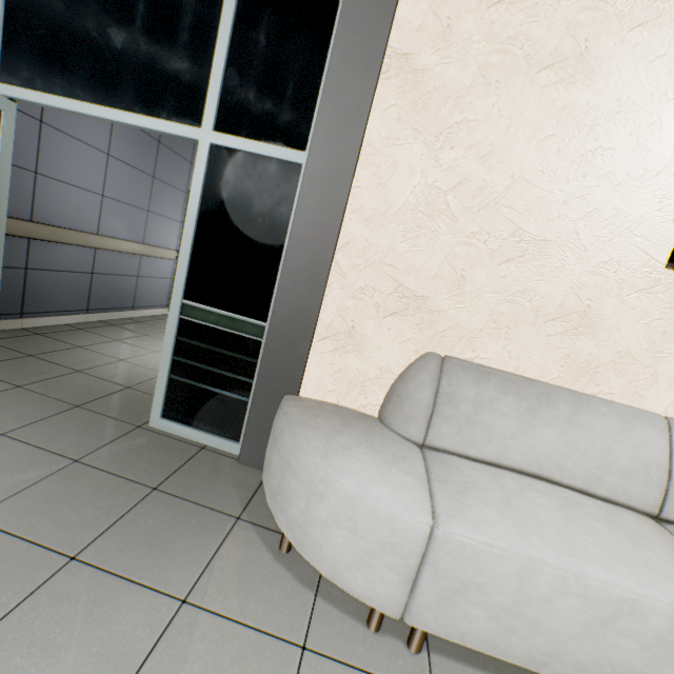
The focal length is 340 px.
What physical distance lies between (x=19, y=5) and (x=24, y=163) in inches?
58.7

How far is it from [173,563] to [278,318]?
134 centimetres

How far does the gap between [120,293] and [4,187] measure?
2.61 m

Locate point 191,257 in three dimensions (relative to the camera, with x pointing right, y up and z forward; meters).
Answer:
(-0.98, 0.54, 2.27)

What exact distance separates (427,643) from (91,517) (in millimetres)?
1611

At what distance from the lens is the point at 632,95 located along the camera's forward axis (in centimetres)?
174

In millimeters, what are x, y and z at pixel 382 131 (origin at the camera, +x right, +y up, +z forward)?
(262, 1180, 1931)

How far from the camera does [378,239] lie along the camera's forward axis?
2012mm

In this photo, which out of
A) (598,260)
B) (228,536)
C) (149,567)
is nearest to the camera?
(149,567)

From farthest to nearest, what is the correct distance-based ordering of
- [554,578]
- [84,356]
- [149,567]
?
[84,356] → [149,567] → [554,578]

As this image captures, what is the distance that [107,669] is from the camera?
42.2 inches

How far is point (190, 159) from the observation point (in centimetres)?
555

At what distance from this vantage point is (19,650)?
3.48ft

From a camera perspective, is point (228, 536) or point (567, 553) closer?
point (567, 553)

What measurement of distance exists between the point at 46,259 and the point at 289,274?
11.1ft

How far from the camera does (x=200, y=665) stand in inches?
45.1

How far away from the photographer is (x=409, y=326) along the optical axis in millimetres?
2053

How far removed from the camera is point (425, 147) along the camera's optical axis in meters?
1.91

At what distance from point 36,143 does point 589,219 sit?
187 inches

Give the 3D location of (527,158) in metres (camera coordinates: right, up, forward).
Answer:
(1.04, 0.98, 1.84)

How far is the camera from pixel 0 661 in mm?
1024

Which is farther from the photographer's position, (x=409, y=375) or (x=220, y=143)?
(x=220, y=143)

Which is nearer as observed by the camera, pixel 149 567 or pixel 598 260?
pixel 149 567
